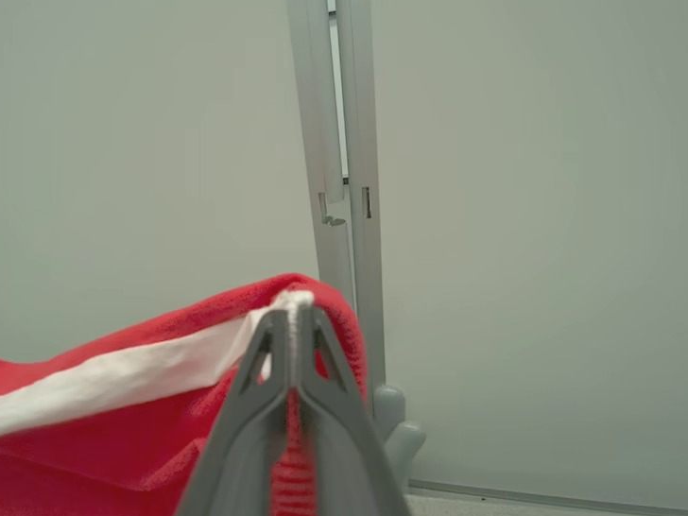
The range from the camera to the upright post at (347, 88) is 473 mm.
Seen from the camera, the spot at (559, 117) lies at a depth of 460 mm.
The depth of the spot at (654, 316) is 510 mm.
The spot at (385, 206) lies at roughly 509 mm from the camera.
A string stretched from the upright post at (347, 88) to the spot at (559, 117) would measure 195 mm.
